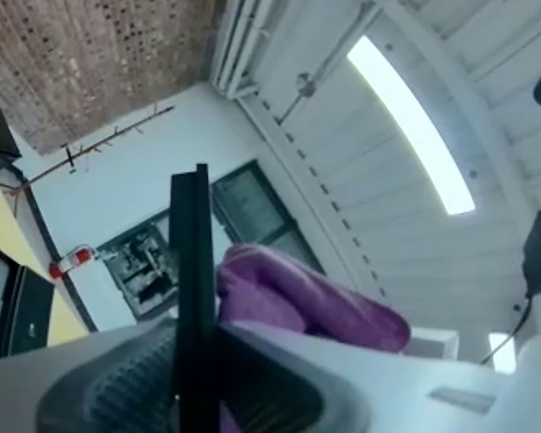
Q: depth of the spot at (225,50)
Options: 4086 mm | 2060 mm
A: 2060 mm
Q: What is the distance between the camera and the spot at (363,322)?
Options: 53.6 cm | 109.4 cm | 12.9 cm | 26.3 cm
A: 12.9 cm
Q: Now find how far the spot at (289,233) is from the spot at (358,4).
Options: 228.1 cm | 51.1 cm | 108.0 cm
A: 228.1 cm
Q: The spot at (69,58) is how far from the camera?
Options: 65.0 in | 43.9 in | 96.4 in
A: 43.9 in
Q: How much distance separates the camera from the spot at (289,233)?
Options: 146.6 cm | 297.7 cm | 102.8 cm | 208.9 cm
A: 297.7 cm
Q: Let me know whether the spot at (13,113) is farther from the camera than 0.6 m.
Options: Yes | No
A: Yes
